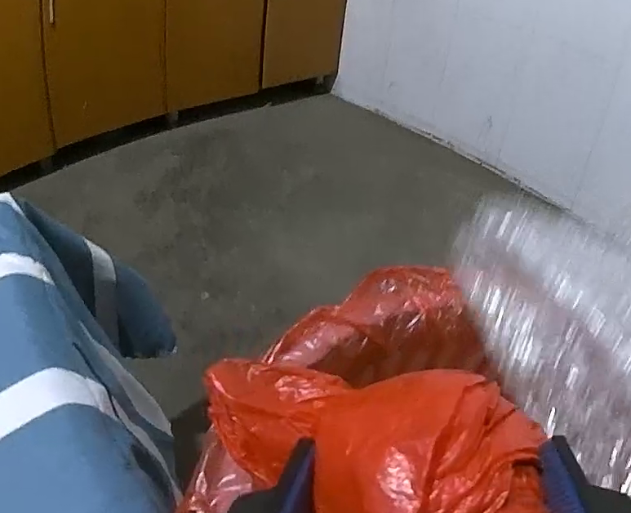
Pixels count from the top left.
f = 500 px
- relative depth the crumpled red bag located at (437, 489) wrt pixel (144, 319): -51.4 cm
